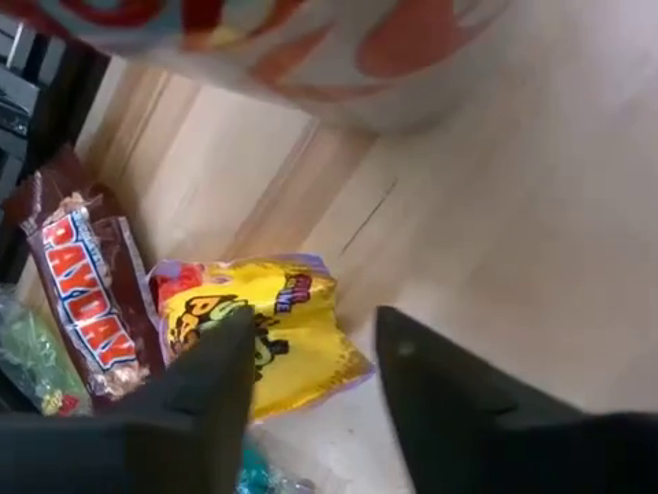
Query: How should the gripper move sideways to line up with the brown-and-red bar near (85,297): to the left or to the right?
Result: Left.
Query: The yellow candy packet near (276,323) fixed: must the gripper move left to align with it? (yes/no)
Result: Yes.
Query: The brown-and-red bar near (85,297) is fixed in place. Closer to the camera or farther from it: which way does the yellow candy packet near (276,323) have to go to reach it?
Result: Farther.
